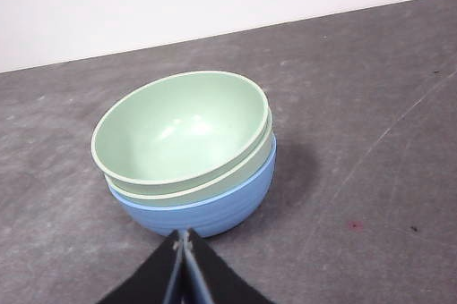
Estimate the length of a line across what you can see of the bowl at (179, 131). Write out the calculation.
Actual span ≈ 12.7 cm
Edge pixels: (97, 165), (266, 97)
Span in the image = √((266 − 97)² + (165 − 97)²) = 182 px
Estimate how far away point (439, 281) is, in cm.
23.7
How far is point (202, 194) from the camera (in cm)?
26.1
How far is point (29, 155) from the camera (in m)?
0.53
